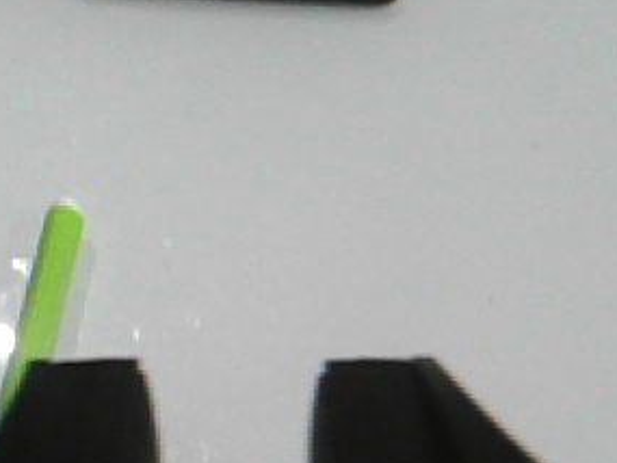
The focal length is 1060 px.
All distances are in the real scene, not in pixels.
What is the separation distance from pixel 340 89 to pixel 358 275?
0.334ft

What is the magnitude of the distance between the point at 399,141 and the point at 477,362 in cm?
11.0

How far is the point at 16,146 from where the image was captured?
1.500ft

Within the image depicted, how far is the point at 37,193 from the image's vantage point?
442mm

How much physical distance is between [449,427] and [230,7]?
43.5 centimetres

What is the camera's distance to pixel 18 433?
9.8cm

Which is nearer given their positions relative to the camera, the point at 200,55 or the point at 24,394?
the point at 24,394

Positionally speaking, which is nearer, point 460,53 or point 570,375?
point 570,375

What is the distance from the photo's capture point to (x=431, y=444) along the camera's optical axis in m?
0.101

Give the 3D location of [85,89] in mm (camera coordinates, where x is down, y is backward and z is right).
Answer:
(-65, -479, -102)

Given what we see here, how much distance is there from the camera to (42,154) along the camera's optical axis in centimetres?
45.5

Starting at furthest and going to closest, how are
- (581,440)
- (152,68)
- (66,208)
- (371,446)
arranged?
(152,68)
(66,208)
(581,440)
(371,446)

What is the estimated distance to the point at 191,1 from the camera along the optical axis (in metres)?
0.518

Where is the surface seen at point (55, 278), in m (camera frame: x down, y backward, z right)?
(0.018, -0.402, -0.097)

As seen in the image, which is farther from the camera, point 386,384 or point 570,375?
point 570,375

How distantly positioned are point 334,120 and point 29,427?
0.382m

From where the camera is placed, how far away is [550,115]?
47.8 cm

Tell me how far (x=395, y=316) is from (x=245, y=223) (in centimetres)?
7.2

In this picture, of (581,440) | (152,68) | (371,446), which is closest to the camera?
(371,446)

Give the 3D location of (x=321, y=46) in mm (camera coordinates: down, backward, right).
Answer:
(-87, -500, 6)

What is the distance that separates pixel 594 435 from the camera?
15.27 inches

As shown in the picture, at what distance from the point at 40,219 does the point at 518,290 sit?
193 millimetres

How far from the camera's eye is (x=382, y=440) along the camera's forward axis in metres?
0.102
